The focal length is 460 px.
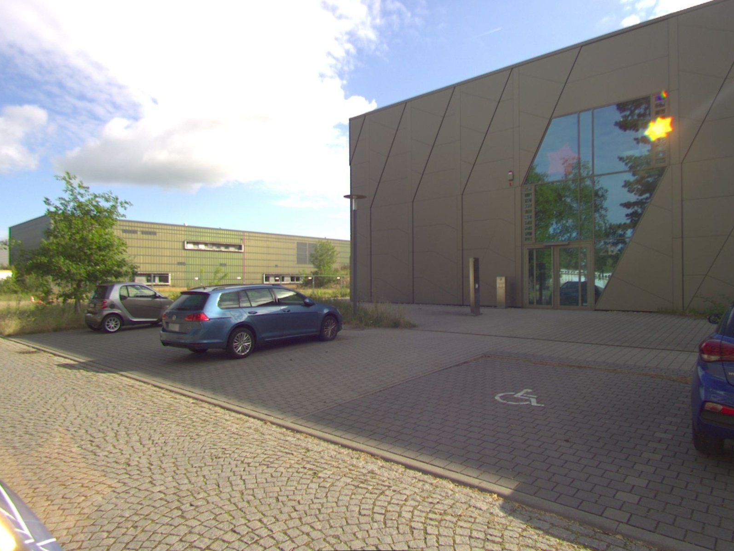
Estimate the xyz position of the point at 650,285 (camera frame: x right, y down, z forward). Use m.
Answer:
(9.77, 0.35, 15.63)

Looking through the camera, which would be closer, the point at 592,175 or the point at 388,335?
the point at 388,335

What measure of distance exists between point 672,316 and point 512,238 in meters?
6.54

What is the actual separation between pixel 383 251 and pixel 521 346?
14.4 metres

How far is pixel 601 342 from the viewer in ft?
32.3

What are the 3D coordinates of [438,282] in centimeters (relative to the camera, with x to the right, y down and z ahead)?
(333, 32, 2124)

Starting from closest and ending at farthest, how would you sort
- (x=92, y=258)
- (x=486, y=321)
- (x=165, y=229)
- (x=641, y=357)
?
(x=641, y=357), (x=486, y=321), (x=92, y=258), (x=165, y=229)

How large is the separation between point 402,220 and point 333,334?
12183 millimetres

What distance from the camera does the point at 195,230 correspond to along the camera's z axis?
75542 millimetres

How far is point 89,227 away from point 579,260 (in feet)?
61.5

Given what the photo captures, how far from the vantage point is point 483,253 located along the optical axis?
19.8 m

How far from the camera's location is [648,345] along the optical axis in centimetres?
924

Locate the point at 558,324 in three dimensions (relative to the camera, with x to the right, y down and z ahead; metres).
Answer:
(5.55, 1.37, 13.13)

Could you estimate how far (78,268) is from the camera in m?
16.8

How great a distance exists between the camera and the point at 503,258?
19161mm

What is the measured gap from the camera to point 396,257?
75.2 feet

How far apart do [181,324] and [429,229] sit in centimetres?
1460

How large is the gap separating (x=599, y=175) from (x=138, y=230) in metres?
67.3

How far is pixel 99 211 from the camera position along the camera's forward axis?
57.6ft

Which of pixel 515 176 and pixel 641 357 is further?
pixel 515 176

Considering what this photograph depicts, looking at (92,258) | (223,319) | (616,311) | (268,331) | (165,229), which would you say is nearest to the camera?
(223,319)

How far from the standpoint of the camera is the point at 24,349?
468 inches

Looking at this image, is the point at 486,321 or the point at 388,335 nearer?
the point at 388,335
